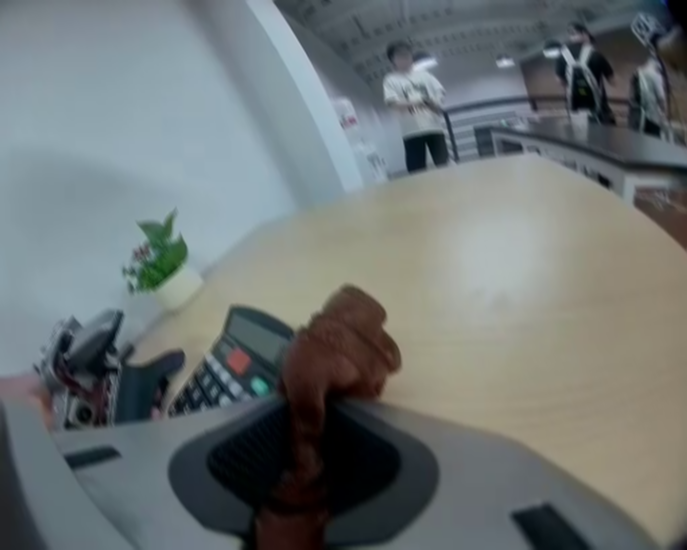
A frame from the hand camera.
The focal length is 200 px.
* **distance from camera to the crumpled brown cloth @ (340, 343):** 9.5 centimeters
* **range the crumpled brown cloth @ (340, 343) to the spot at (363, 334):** 1.3 centimeters
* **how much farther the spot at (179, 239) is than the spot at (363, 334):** 32.1 centimeters
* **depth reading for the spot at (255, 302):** 29.0 centimeters
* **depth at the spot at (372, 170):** 182.8 centimeters
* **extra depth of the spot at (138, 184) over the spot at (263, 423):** 34.1 centimeters
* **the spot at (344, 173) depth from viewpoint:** 126.2 centimeters
